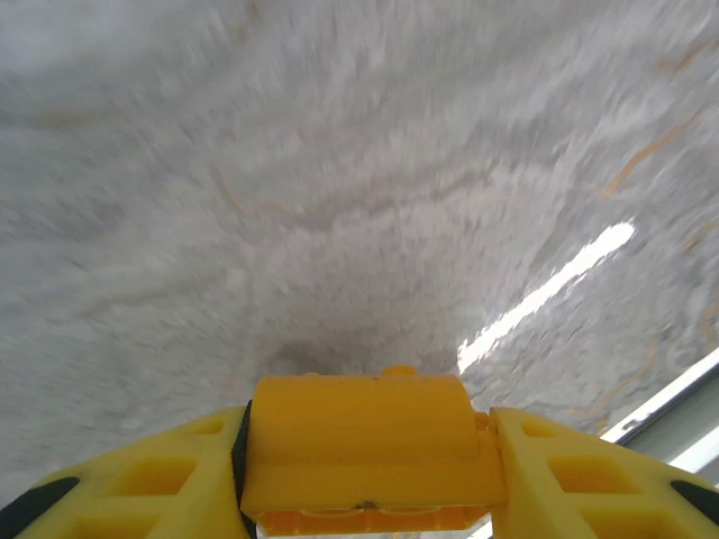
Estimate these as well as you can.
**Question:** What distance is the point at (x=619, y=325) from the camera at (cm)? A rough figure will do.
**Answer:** Looks like 14 centimeters.

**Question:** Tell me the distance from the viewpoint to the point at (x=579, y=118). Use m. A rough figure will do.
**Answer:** Maybe 0.13 meters.

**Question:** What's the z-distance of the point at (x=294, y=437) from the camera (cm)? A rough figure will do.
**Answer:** 8 centimeters.

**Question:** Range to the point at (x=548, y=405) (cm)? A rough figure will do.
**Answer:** Its depth is about 14 centimeters.

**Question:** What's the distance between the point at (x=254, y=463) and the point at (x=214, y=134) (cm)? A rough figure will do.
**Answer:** Just about 10 centimeters.

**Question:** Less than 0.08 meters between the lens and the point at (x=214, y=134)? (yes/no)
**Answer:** no

